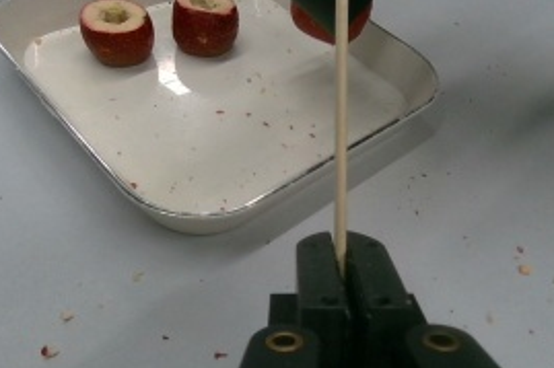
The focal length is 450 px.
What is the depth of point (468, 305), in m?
0.15
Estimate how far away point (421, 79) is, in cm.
20.4
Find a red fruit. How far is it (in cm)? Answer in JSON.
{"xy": [116, 23], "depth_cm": 19.0}
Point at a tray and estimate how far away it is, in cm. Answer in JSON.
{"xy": [204, 132], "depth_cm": 17.8}
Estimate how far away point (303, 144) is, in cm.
18.2
